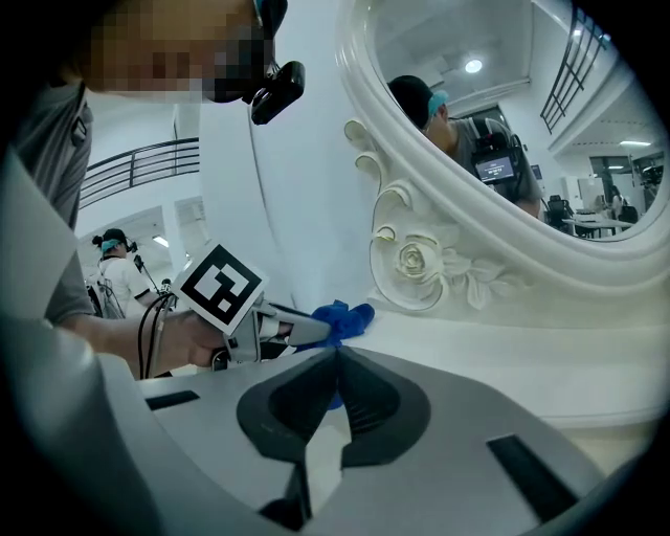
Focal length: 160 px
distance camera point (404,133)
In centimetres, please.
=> 14.8 cm
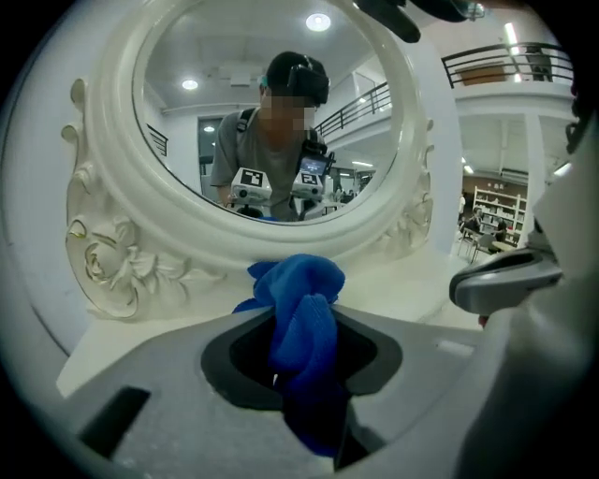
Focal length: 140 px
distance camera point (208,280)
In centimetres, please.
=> 13.5 cm
